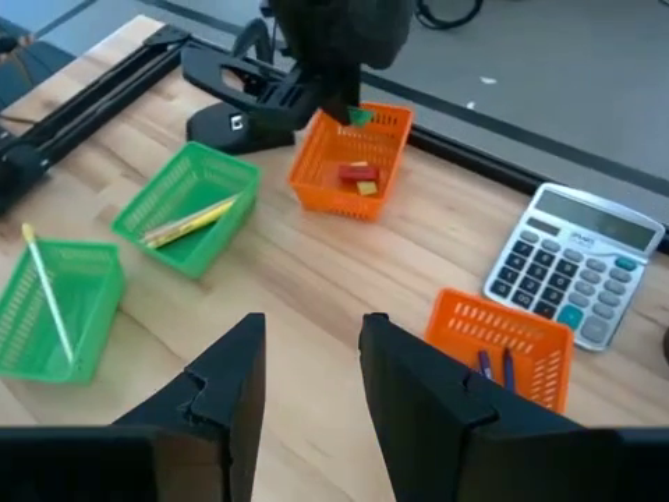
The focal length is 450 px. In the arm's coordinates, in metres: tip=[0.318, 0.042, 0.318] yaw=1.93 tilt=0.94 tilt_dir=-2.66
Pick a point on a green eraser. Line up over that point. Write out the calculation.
Green eraser: at (360, 116)
Spot straight below the gripper: (350, 483)
Gap right in the picture: about 0.042 m
Gap up in the picture: about 0.346 m
Picture right, in the arm's axes = (cos(yaw), sin(yaw)) = (cos(1.93), sin(1.93)) = (-0.352, 0.936)
Picture up, in the arm's axes = (-sin(yaw), cos(yaw)) = (-0.936, -0.352)
Move = gap right * picture right + gap up * picture up = 0.042 * (-0.352, 0.936) + 0.346 * (-0.936, -0.352) = (-0.339, -0.082) m
Target = tip + move = (0.318, 0.042) + (-0.339, -0.082) = (-0.021, -0.040) m
Length of the move = sqrt((-0.339)^2 + (-0.082)^2) = 0.349 m
Lined up before moving (within 0.02 m)? 0.349 >= 0.02, so no
